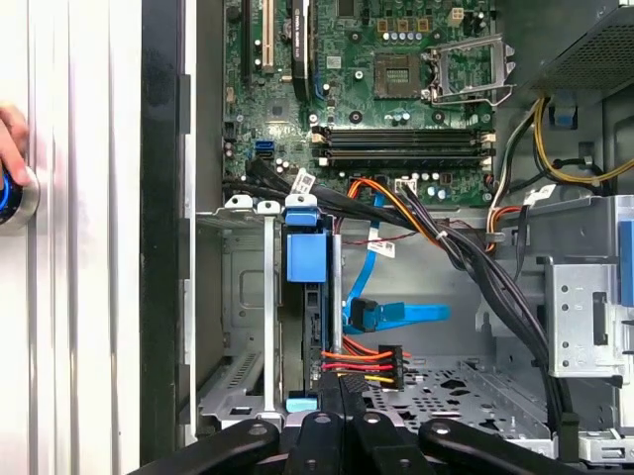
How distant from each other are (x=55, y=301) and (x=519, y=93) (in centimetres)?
46.6

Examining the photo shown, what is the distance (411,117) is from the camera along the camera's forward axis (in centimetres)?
35.7

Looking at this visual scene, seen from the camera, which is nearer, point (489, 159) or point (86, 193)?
point (489, 159)

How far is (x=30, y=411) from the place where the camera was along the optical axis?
375 mm

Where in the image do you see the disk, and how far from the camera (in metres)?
(305,328), 0.218 metres

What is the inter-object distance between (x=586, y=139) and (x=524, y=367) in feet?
0.727

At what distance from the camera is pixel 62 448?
37.5cm

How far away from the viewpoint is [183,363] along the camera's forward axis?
20.4 centimetres

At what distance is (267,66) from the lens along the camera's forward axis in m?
0.347

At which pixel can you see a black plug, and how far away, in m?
[396, 369], 0.219 m

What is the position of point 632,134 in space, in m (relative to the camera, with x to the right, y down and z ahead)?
(0.275, -0.093, 0.336)

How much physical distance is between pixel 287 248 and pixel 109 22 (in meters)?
0.331

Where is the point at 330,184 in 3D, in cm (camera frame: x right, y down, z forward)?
(1.4, -5.2, 35.6)

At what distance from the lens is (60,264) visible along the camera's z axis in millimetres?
377

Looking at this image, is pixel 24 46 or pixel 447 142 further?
pixel 24 46

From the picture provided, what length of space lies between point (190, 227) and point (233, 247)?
6.47 inches

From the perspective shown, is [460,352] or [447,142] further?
[460,352]

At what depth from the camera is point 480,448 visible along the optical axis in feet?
0.328

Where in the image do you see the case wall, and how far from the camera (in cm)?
[163, 248], 19.9 cm

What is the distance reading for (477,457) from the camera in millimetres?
99
